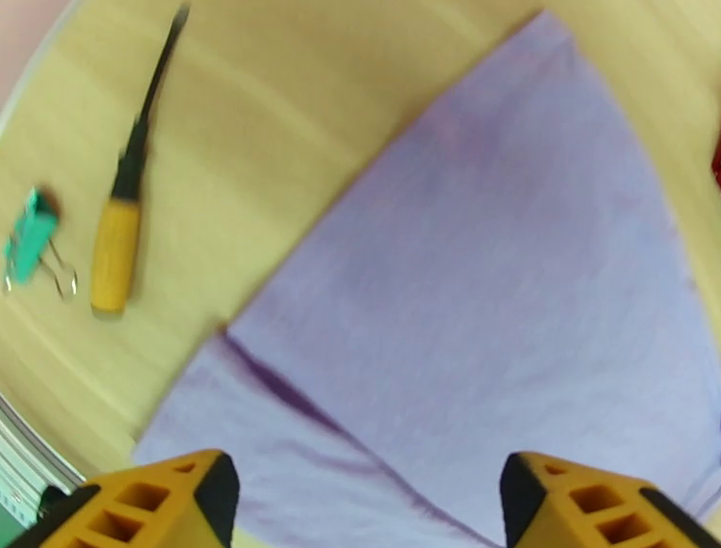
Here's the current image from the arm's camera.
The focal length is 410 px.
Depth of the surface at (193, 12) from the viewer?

It's 16.0 cm away.

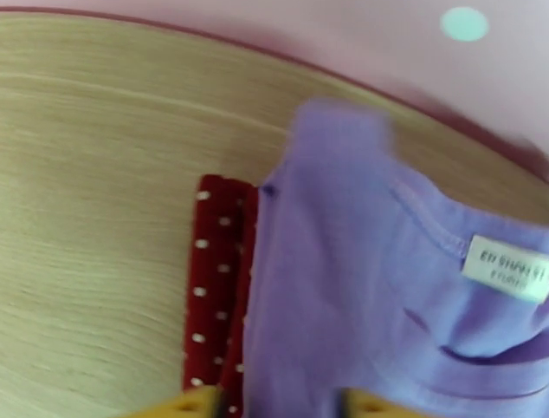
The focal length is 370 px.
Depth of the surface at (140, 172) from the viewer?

It's 15.4 cm away.

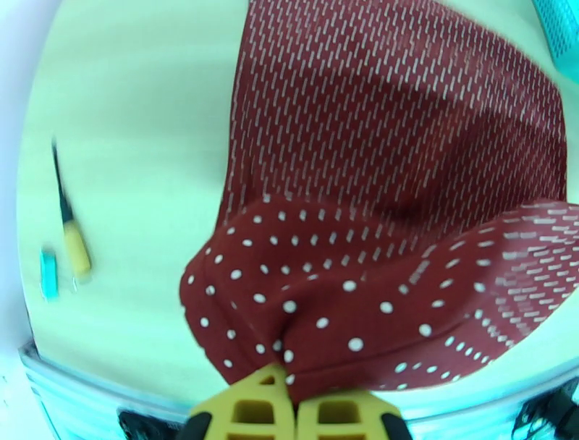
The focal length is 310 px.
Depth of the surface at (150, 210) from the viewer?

It's 26.0 cm away.

